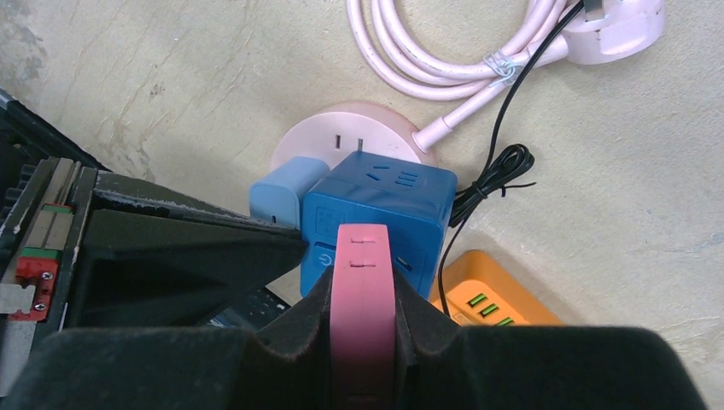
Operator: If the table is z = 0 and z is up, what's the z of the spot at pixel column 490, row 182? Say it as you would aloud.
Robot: Nineteen millimetres.
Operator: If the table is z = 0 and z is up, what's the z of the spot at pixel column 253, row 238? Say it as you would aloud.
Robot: One hundred seven millimetres.
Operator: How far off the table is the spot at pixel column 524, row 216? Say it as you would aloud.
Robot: Zero millimetres.
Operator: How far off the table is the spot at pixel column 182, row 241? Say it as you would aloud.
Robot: One hundred twenty-nine millimetres.
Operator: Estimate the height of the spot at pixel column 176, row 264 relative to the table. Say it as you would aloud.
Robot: One hundred thirty millimetres.
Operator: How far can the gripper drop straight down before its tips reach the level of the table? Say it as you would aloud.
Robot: Ninety-seven millimetres.
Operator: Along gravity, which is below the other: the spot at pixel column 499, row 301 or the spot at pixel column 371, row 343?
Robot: The spot at pixel column 499, row 301.
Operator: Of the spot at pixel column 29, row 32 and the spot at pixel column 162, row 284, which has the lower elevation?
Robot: The spot at pixel column 29, row 32.
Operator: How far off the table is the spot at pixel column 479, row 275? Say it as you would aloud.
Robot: Twenty-six millimetres.
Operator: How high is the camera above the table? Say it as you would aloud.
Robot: Two hundred fourteen millimetres.
